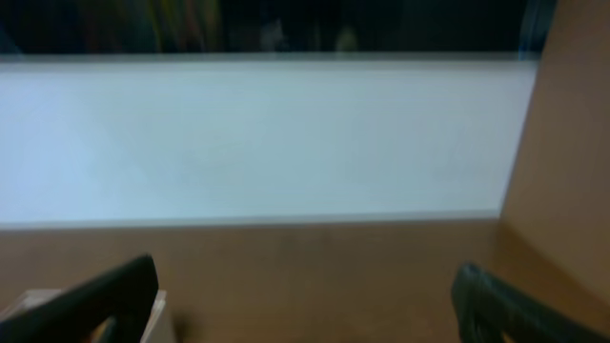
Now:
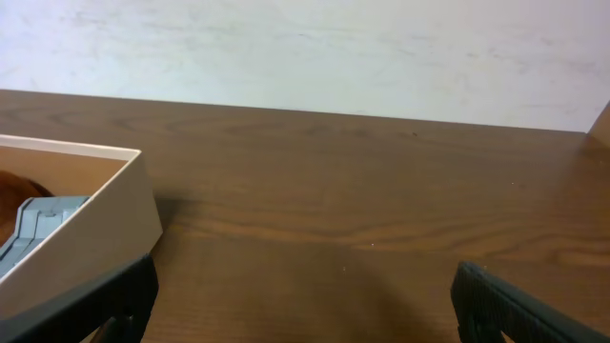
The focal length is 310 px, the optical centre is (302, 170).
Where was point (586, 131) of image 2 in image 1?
[497, 216]
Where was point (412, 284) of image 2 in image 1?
out of view
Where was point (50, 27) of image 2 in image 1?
[72, 181]
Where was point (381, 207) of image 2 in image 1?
[340, 310]
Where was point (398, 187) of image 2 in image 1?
[353, 289]
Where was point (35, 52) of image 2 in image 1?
[56, 200]
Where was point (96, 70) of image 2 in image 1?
[106, 208]
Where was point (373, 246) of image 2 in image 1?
out of view
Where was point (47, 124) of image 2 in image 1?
[68, 263]
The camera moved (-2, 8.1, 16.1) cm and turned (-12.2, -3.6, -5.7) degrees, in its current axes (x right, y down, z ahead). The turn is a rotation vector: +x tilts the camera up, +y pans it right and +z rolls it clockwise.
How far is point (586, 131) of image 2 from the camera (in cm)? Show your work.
In image 1: (497, 216)
Lens distortion: small
Without the rotation = (497, 216) rotated by (12.2, 3.6, 5.7) degrees = (519, 171)
Shift in x = 519 − 586 = -67 px
Pixels from centre = 519 − 302 = 217 px
Depth = (focal length × move right − pixels from centre × move ahead) / shift = (310 × (-2) − 217 × 16.1) / (-67) = (-620 − 3493.7) / (-67) = -4113.7 / (-67) = 61.4 cm
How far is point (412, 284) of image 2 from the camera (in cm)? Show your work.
In image 1: out of view, so can't triangulate
Depth ≈ 29.3 cm
